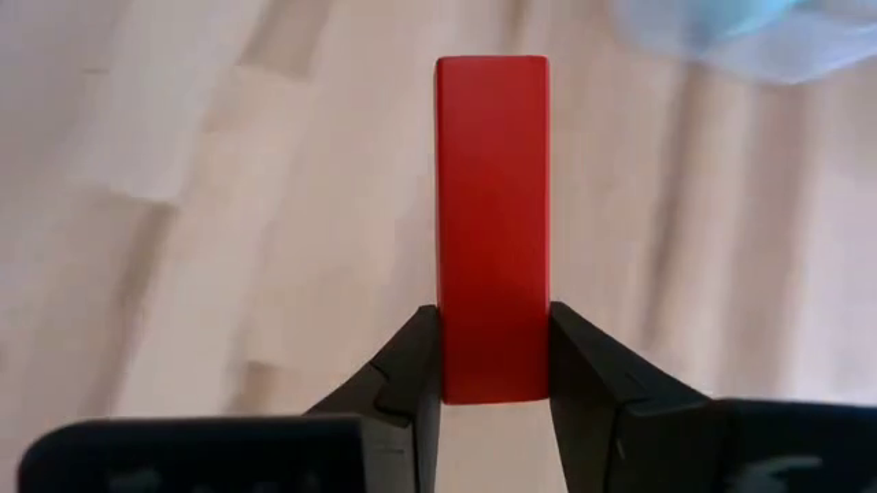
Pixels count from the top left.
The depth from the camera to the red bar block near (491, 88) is 9.2 centimeters.
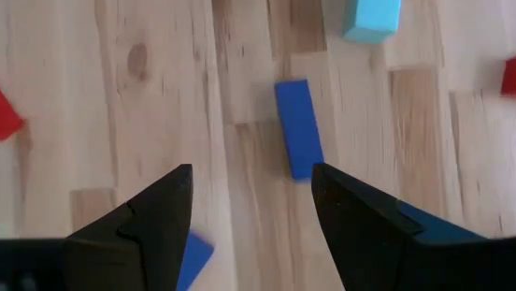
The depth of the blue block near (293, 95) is 22.6 centimeters.
